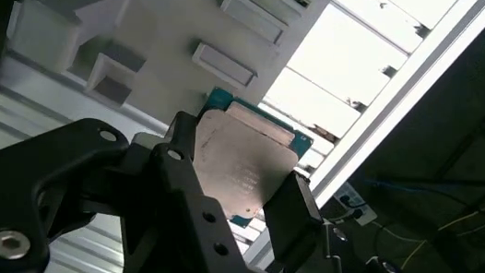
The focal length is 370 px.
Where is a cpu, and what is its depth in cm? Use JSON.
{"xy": [243, 164], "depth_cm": 15.0}
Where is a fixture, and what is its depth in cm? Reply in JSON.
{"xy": [170, 12], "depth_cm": 30.2}
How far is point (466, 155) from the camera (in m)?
1.231
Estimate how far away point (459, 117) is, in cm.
117.0
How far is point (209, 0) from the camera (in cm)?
29.6
